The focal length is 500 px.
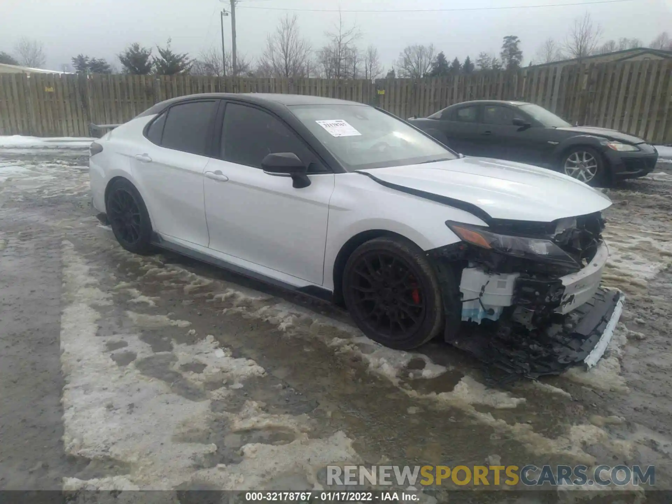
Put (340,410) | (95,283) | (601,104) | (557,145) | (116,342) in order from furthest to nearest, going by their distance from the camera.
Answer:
(601,104)
(557,145)
(95,283)
(116,342)
(340,410)

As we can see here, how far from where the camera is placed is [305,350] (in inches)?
130

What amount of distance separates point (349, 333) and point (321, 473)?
1371 mm

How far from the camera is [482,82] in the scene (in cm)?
1583

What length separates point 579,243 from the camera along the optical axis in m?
3.08

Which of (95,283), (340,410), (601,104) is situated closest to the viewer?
(340,410)

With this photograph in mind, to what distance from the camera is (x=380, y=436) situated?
2459mm

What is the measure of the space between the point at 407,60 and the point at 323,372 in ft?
160

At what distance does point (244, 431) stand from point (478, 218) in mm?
1692

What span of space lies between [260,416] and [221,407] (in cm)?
23

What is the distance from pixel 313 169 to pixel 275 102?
0.82 meters

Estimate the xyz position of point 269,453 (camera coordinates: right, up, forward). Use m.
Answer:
(-0.31, -0.94, 2.33)

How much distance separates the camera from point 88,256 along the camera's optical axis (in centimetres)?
506

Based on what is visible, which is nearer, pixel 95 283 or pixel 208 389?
pixel 208 389

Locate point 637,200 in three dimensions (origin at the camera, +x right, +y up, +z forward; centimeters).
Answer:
(463, 80, 766)

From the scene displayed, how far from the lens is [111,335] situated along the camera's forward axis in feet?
11.2

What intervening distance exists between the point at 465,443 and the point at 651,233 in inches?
189

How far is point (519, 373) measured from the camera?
2844 millimetres

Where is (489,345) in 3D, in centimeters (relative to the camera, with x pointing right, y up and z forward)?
(90, -55, 292)

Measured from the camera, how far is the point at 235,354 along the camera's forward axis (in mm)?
3217

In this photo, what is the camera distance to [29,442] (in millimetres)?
2398

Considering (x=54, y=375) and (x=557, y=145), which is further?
(x=557, y=145)

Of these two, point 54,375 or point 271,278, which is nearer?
point 54,375
